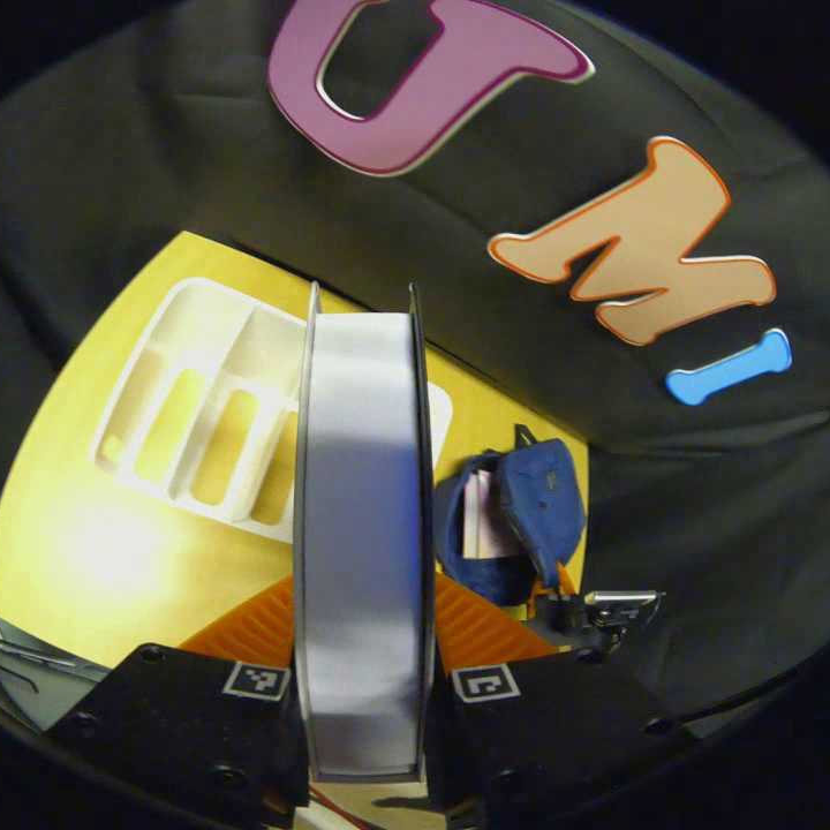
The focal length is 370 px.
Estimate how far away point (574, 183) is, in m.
0.243
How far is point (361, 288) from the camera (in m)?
0.567
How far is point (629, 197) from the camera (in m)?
0.219
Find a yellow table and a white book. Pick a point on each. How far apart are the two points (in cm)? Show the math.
Yellow table: pixel (95, 553), depth: about 35.3 cm
White book: pixel (362, 519), depth: about 10.4 cm
Difference in the image plane: about 39.5 cm
Depth difference = 35.3 - 10.4 = 24.9 cm
Distance = sqrt(difference in the image plane^2 + depth difference^2) = sqrt(39.5^2 + 24.9^2) = 46.7 cm
